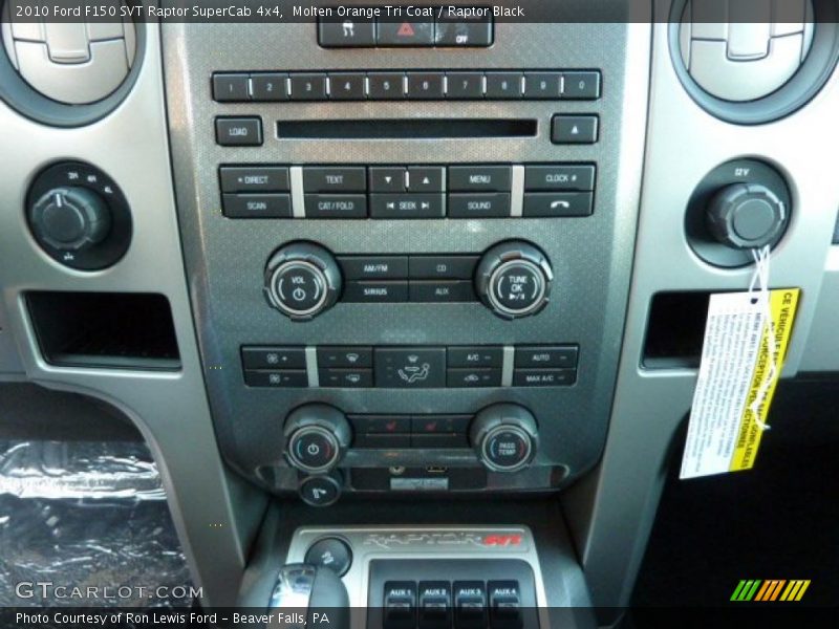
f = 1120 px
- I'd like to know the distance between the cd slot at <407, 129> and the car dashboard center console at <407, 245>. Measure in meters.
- 0.055 meters
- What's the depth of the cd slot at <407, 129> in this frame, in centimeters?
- 52.4 centimeters
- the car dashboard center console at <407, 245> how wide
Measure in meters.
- 0.213 meters
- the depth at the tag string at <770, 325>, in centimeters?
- 55.8 centimeters
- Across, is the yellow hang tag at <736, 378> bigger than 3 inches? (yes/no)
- No
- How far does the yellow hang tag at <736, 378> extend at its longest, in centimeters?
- 9.6 centimeters
